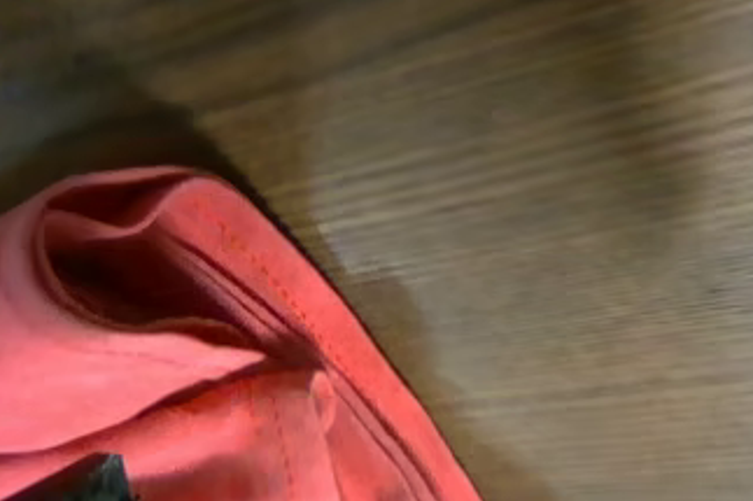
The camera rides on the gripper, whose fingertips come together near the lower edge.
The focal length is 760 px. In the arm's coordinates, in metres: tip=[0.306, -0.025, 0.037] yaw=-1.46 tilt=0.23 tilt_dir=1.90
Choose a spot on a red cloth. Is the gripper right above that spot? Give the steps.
Red cloth: pixel (122, 325)
Spot straight below the gripper: (546, 287)
Gap right in the image ~ -0.075 m
Gap up in the image ~ -0.006 m
Image right, in the arm's axes = (cos(yaw), sin(yaw)) = (cos(-1.46), sin(-1.46)) = (0.111, -0.994)
Image up, in the arm's axes = (-sin(yaw), cos(yaw)) = (0.994, 0.111)
Move = gap right * image right + gap up * image up = -0.075 * (0.111, -0.994) + (-0.006) * (0.994, 0.111) = (-0.014, 0.074) m
Goal = tip + move = (0.306, -0.025) + (-0.014, 0.074) = (0.292, 0.049) m
Distance to move = sqrt((-0.014)**2 + 0.074**2) = 0.075 m
Lined up (within 0.02 m)? 0.075 >= 0.02, so no
